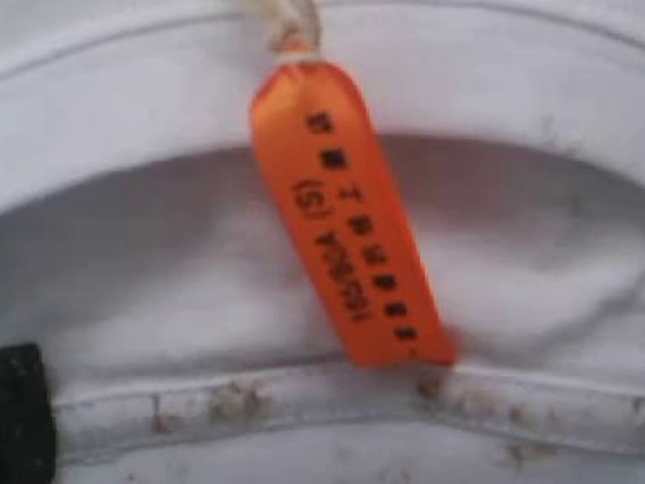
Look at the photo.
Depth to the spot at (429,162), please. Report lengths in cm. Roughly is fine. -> Looks like 11 cm.
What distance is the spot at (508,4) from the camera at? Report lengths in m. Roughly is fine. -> It's roughly 0.11 m from the lens.
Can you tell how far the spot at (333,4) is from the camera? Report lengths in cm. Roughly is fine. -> 11 cm or so.
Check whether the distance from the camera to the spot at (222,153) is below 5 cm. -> Nope.
